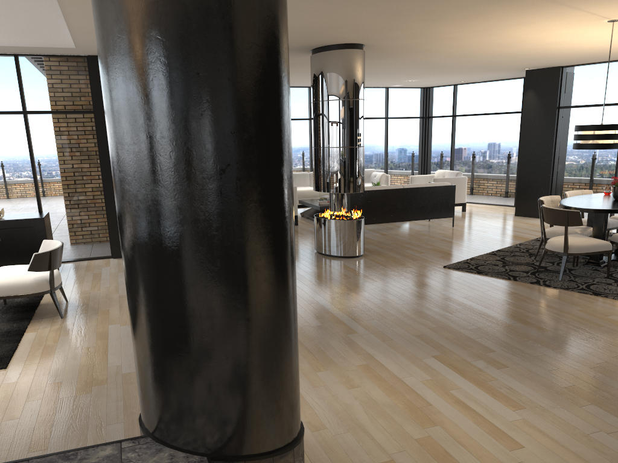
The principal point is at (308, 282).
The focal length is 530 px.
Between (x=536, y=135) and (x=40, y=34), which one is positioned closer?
(x=40, y=34)

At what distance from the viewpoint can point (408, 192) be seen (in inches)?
358

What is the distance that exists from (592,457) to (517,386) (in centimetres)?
82

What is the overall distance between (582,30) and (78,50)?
238 inches

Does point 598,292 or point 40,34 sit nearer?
point 598,292

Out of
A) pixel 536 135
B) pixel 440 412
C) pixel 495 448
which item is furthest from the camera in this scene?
pixel 536 135

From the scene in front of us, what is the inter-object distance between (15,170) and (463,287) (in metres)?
5.95

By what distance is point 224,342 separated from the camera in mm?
2281

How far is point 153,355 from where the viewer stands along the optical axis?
244 centimetres

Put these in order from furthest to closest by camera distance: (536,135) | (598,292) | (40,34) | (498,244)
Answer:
(536,135) → (498,244) → (40,34) → (598,292)

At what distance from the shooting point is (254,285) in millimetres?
2233

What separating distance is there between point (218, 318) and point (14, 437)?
1.70m

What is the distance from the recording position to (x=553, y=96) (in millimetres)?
9657

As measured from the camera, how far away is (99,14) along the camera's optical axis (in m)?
2.15

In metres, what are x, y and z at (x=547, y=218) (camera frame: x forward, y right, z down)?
(6.00, 2.69, -0.72)

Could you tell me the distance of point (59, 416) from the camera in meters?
3.28

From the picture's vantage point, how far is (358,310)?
5143mm

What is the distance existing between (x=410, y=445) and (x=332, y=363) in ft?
3.80

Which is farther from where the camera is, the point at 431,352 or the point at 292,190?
the point at 431,352

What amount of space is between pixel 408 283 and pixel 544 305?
1470mm

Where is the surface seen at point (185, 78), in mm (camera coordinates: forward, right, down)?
(2011, -466, -770)

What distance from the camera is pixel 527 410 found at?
321cm

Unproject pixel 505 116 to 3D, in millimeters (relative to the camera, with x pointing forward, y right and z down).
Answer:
(11739, 4328, -3671)
